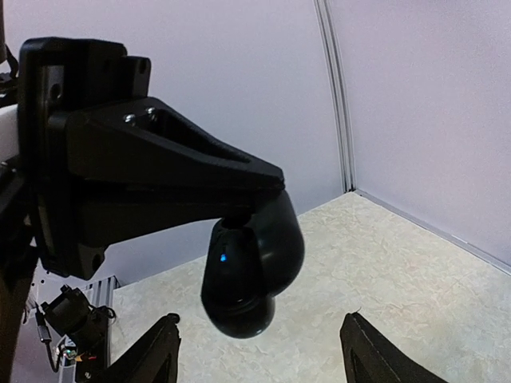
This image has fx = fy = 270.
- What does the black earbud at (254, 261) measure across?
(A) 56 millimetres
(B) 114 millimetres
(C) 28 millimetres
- C
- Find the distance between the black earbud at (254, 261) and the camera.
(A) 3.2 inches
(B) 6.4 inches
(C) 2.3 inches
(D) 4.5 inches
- A
